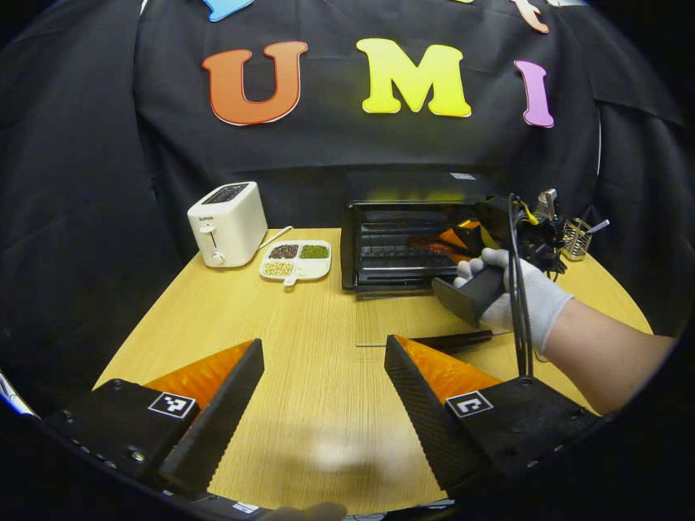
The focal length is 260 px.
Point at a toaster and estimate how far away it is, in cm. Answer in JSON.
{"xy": [227, 222], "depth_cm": 50.7}
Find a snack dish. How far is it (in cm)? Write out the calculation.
Pixel: (296, 260)
Opposite edges: (262, 262), (330, 263)
Size in the image = sqrt((330 - 262)**2 + (263 - 262)**2) = 68 px
Real size ~ 15.1 cm
Depth = focal length * real size / size in the image = 260 * 15.1 / 68 = 57.7 cm
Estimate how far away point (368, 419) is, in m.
0.242
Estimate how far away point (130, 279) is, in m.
0.634
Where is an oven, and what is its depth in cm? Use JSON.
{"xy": [416, 249], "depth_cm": 51.2}
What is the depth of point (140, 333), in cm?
35.7
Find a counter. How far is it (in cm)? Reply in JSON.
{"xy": [313, 342], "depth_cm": 37.1}
